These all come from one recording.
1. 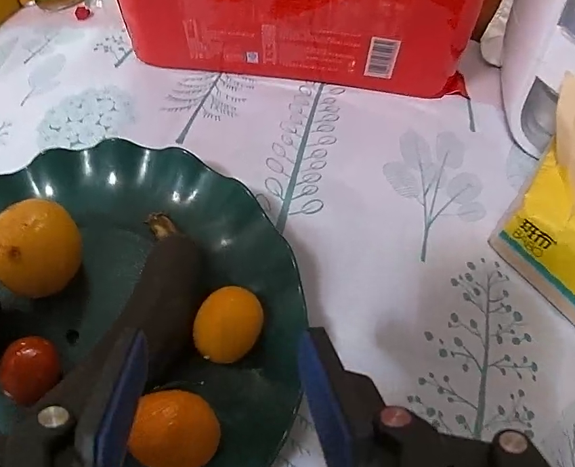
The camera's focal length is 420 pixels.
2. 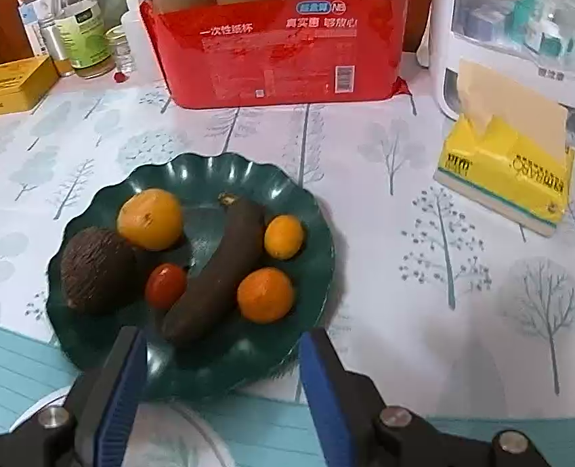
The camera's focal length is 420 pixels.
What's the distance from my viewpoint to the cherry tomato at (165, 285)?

about 297 millimeters

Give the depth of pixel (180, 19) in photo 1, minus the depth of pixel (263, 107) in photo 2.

-211 millimeters

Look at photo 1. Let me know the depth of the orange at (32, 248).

about 172 millimeters

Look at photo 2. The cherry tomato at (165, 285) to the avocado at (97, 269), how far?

about 54 millimeters

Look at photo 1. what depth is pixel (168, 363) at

about 171 millimeters

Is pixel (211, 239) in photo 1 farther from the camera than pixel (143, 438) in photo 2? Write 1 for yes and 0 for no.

0

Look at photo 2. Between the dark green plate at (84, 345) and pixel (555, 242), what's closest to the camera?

the dark green plate at (84, 345)

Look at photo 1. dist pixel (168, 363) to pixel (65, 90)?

about 272 millimeters

